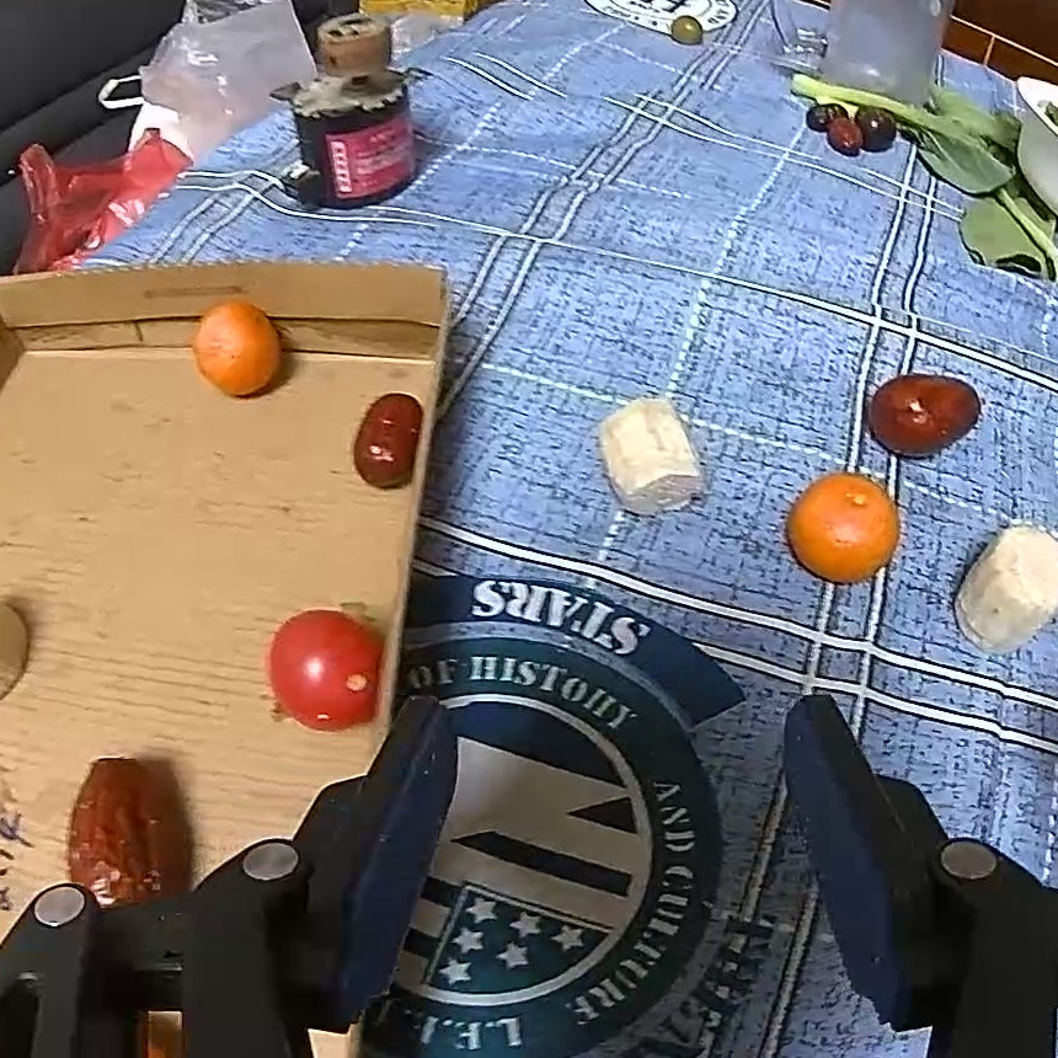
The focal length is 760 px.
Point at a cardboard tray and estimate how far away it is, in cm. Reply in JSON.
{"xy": [57, 463], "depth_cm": 21.6}
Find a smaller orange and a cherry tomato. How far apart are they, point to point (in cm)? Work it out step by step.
Smaller orange: pixel (843, 524), depth ≈ 21.4 cm
Cherry tomato: pixel (324, 663), depth ≈ 16.5 cm
Difference across the image ≈ 13.8 cm
Depth difference = 21.4 − 16.5 = 4.9 cm
Straight-line distance = √(difference across the image² + depth difference²) = √(13.8² + 4.9²) = 14.6 cm
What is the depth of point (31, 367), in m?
0.24
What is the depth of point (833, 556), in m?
0.21
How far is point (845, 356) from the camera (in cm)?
28.4
